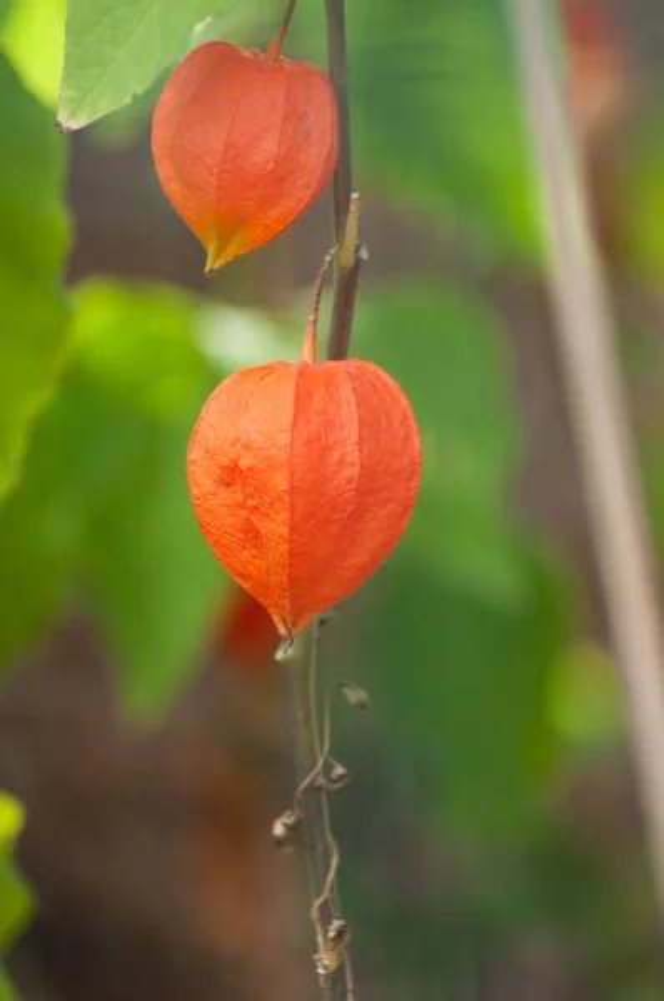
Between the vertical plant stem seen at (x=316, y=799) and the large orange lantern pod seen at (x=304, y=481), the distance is 7.4 centimeters.
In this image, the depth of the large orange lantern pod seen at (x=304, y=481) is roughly 40.5 centimeters.
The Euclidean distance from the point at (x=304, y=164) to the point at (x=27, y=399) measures 14.5 centimeters.
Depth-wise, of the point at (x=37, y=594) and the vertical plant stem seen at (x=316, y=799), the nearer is the vertical plant stem seen at (x=316, y=799).
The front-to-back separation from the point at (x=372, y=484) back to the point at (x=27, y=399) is 12.9 centimeters.
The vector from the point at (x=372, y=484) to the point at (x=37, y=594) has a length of 27.7 centimeters.
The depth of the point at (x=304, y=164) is 41.2 centimeters.
